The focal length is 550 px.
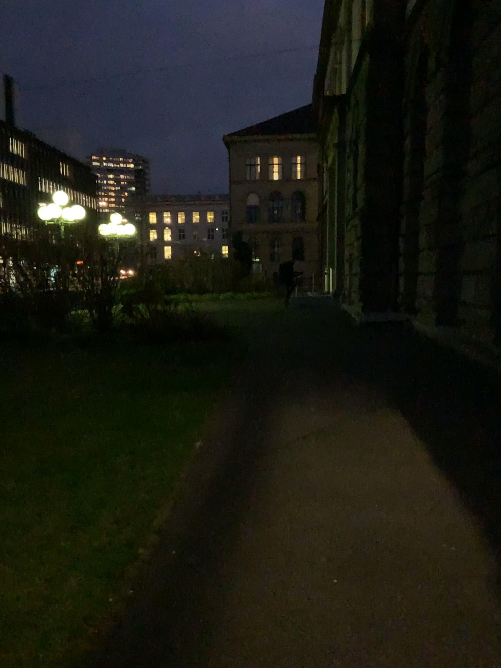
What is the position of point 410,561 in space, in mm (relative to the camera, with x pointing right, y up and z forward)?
(791, -1157, 2732)

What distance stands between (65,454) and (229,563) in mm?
2018

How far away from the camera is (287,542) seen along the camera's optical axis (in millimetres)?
2947

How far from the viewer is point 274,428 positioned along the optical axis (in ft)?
16.2

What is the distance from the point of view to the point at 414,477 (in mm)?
3756

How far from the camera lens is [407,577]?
260 cm

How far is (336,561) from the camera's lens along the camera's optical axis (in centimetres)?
276

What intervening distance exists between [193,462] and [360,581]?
1878 mm

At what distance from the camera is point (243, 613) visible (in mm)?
2381

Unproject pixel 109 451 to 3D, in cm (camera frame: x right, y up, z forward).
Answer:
(-110, -98, 436)

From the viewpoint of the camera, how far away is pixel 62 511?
332cm

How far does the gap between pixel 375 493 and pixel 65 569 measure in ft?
6.23

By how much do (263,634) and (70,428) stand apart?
311 centimetres

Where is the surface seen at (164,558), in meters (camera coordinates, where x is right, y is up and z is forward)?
(-0.43, -1.18, 2.82)

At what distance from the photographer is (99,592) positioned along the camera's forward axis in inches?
99.2

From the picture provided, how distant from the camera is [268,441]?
15.2 ft
